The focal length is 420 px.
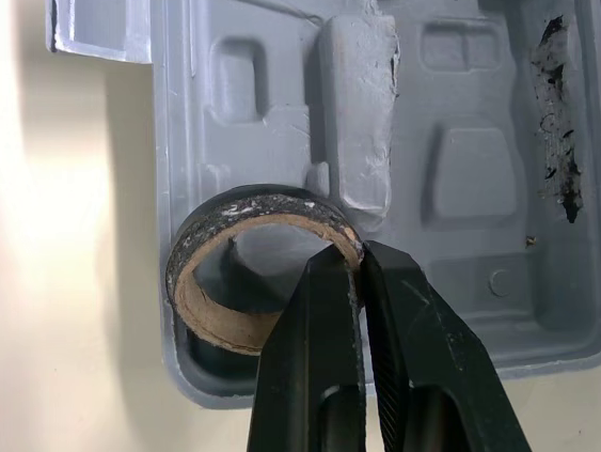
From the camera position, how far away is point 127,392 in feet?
0.377

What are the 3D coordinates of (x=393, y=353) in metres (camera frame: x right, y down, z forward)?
(0.014, 0.019, 0.064)

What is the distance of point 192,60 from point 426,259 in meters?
0.081

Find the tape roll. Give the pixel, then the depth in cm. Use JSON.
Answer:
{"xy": [255, 213], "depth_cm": 8.8}

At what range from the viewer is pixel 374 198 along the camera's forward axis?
10.7 cm

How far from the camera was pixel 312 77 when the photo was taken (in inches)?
4.48

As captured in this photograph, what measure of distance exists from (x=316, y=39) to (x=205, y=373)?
9.0 centimetres

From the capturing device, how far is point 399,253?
89 mm

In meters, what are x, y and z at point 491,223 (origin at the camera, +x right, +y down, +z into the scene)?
(0.054, -0.001, 0.118)

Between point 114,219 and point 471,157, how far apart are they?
3.94 inches

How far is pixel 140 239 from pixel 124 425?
49mm

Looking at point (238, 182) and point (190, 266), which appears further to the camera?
point (238, 182)

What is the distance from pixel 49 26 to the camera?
0.094m

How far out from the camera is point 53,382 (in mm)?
114

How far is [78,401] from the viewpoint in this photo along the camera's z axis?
11.4 cm

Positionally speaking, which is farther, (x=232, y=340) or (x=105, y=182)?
(x=105, y=182)

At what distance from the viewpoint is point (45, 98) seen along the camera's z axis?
11.6cm
